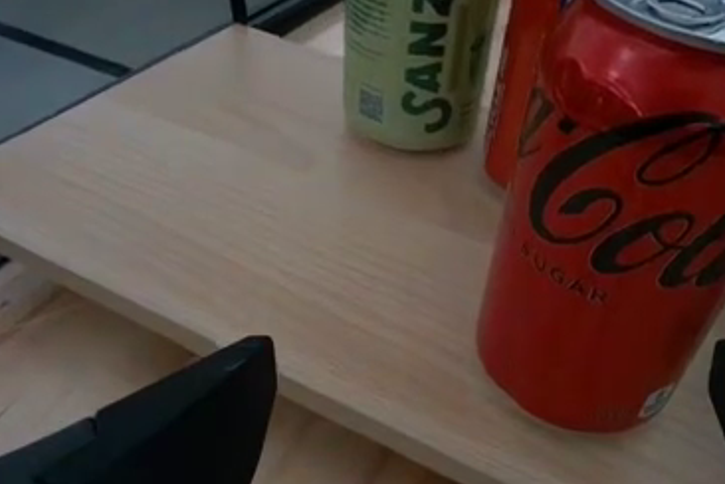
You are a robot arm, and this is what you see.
To be level with the red Coca-Cola can at [656, 195], the gripper must still advance 3.3 centimetres.
The alignment correction needed for the red Coca-Cola can at [656, 195] in the gripper's own frame is 3.4 centimetres to the right and 2.3 centimetres up.
